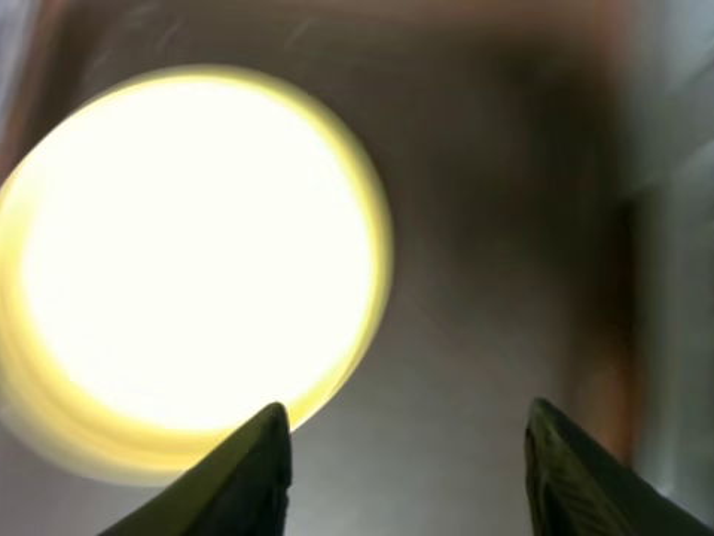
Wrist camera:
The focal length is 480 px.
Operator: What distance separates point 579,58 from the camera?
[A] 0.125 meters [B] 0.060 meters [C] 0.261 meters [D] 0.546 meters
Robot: [C]
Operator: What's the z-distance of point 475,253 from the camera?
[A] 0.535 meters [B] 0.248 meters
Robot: [B]
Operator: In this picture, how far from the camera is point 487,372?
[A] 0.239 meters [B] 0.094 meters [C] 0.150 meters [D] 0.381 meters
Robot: [A]
